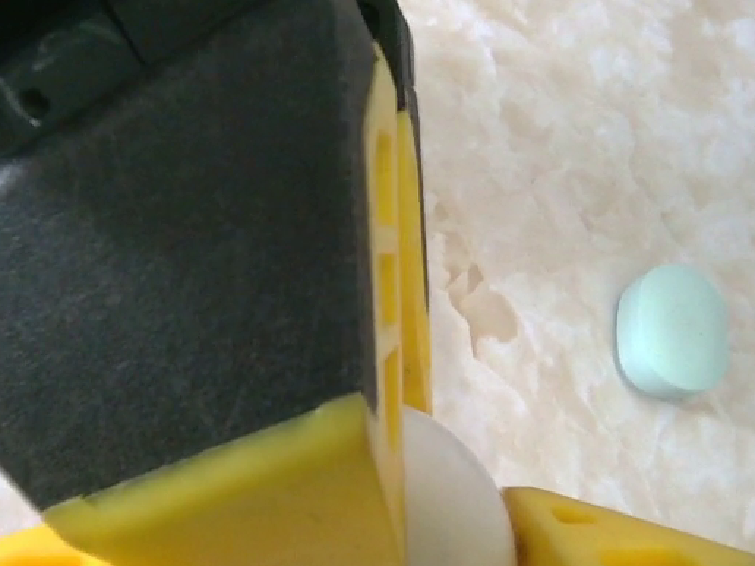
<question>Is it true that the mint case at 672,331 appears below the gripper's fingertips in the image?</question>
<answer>no</answer>
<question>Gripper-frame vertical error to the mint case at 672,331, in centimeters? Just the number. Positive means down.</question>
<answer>4.6</answer>
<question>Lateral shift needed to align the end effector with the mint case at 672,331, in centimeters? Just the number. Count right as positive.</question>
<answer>14.4</answer>
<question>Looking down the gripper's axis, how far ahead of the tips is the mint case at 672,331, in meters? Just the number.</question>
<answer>0.147</answer>
